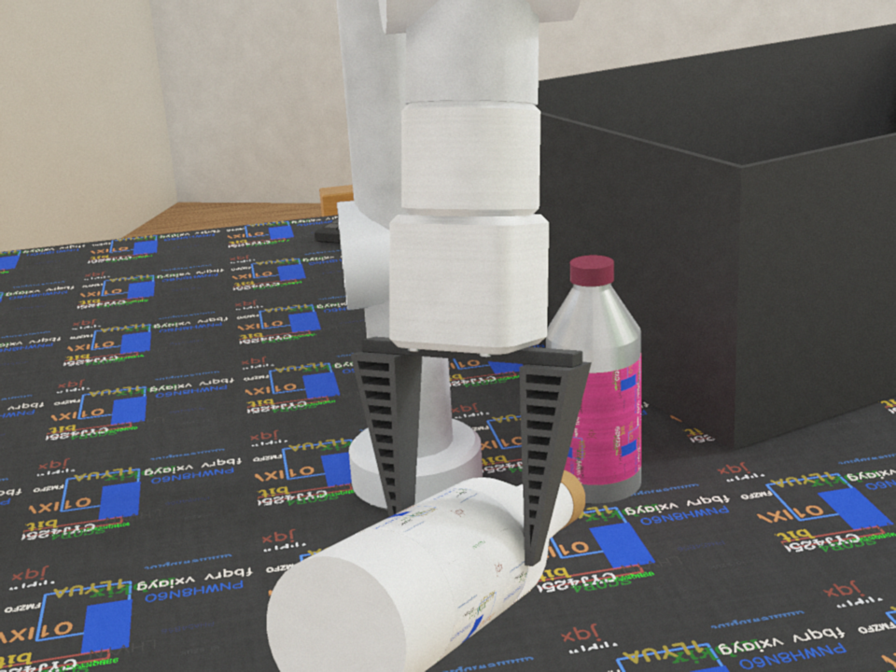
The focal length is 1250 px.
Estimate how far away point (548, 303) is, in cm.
115.4
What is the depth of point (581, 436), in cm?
88.1
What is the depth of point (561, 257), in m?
1.11
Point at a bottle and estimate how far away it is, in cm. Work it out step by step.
Location: (412, 581)
Opposite edges: (398, 513), (462, 641)
Span in the image = sqrt((462 - 398)^2 + (641 - 513)^2) = 143 px
True span ≈ 5.7 cm
Distance from the camera = focal length * true span / span in the image = 1250 * 5.7 / 143 = 49.8 cm
